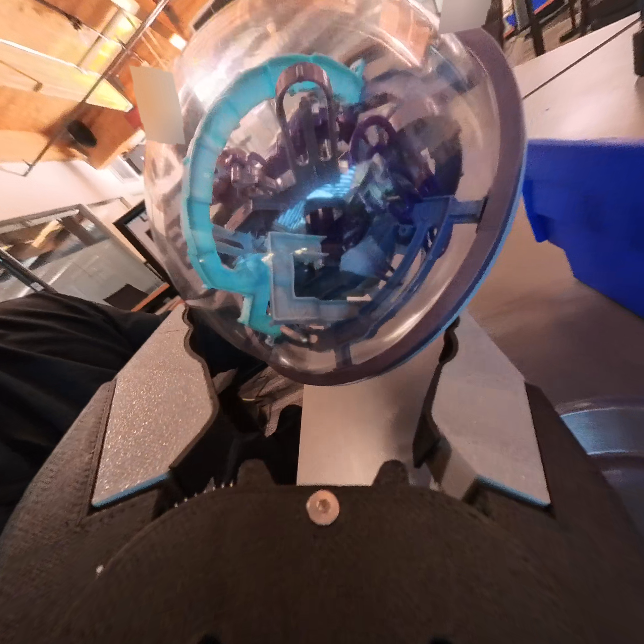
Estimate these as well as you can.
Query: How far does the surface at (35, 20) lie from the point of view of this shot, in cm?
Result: 273.1 cm
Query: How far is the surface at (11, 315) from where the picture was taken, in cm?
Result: 32.2 cm
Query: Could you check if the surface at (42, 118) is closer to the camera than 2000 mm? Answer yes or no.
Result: no
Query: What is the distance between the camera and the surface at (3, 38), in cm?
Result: 266.6 cm
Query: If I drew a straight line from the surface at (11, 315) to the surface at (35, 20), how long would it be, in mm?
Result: 4626 mm
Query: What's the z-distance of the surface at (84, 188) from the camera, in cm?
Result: 434.4 cm
